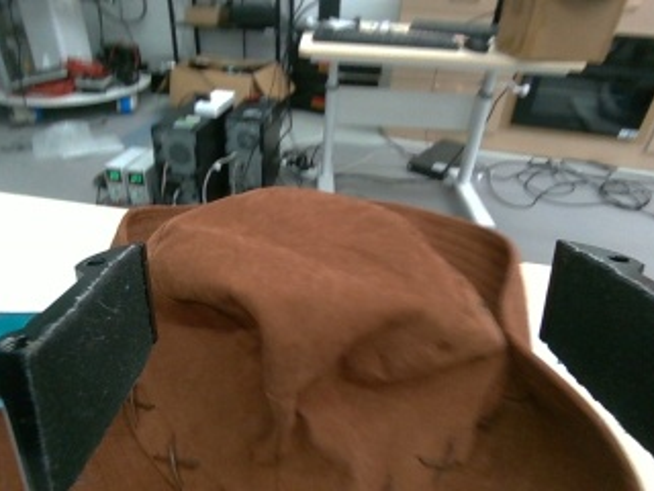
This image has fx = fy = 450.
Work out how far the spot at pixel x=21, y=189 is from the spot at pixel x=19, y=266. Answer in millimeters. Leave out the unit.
1849

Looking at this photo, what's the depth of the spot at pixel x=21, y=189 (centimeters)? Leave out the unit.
183.7

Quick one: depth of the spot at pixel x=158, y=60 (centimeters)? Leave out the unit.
317.3

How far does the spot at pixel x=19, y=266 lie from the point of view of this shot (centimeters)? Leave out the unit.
35.2

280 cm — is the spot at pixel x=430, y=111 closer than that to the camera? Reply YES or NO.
YES

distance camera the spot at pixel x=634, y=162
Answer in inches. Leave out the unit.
96.9

